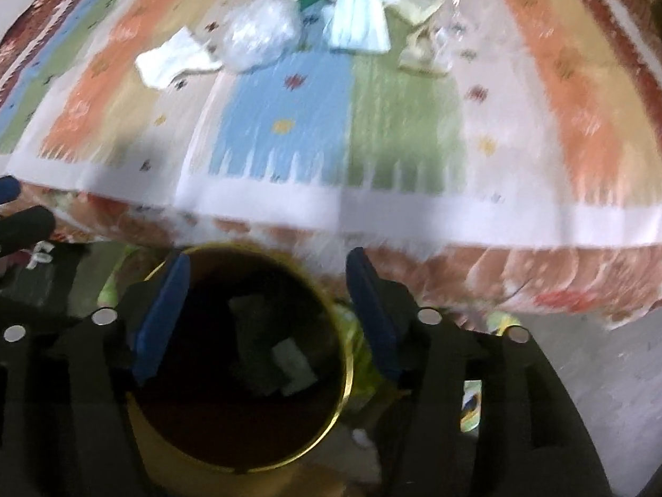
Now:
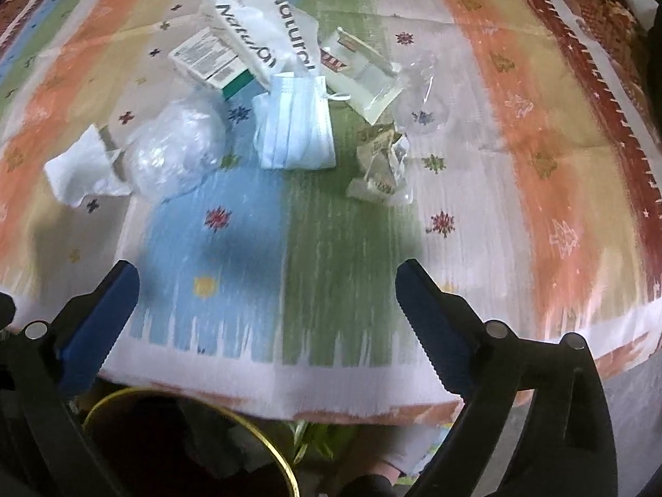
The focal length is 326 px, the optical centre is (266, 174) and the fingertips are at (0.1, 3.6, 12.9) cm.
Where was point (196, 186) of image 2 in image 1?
[277, 60]
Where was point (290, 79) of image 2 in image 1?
out of view
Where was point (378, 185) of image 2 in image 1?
[423, 54]
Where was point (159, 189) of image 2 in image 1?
[248, 54]
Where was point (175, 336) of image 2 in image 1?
[252, 167]
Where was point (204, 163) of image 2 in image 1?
[285, 41]
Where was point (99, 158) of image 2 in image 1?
[191, 46]
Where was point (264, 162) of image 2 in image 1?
[333, 42]
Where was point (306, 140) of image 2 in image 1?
[366, 27]
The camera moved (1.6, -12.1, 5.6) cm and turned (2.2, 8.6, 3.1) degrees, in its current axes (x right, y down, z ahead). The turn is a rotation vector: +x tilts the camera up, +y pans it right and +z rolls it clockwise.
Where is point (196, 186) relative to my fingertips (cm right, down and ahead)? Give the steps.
In image 1: (277, 60)
Lens distortion: small
With the camera's turn undone = (277, 60) rotated by (-2.2, -8.6, -3.1) degrees = (222, 74)
Disparity in y = 74 − 186 = -112 px
Pixels from centre = 74 − 174 = -100 px
Depth = (focal length × move down − pixels from centre × move ahead) ÷ disparity = (326 × (-12.1) − (-100) × 5.6) ÷ (-112) = (-3944.6 − (-560)) ÷ (-112) = -3384.6 ÷ (-112) = 30.2 cm
Right of the camera = (x − centre x) × depth ÷ focal length = (196 − 266) × 30.2 ÷ 326 = -6.5 cm
Down from the camera = (y − centre y) × depth ÷ focal length = (186 − 174) × 30.2 ÷ 326 = 1.1 cm
Offset = (right, down, depth) − fingertips = (-6.5, 1.1, 30.2) − (0.1, 3.6, 12.9) = (-6.6, -2.5, 17.3) cm
Between the fingers? no
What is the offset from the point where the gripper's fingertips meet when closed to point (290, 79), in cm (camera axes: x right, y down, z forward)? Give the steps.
In image 1: out of view, so can't triangulate
Depth ≈ 24.5 cm
Right of the camera ≈ 1.9 cm
Down from the camera ≈ -7.3 cm
Offset = (right, down, depth) − fingertips = (1.9, -7.3, 24.5) − (0.1, 3.6, 12.9) = (1.8, -10.9, 11.6) cm
Between the fingers? no
